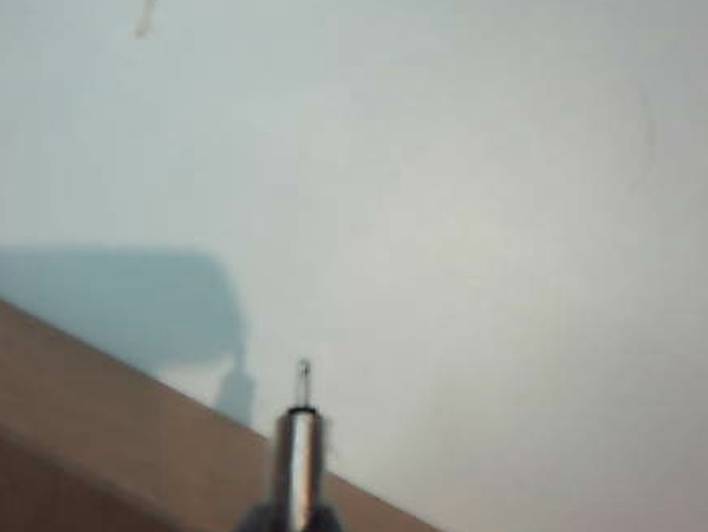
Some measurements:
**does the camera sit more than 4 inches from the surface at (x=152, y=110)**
Yes

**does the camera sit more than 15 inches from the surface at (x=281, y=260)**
No

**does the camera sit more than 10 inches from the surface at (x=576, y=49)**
No

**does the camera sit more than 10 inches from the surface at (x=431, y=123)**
No

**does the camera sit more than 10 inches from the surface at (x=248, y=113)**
No

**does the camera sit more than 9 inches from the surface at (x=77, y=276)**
No

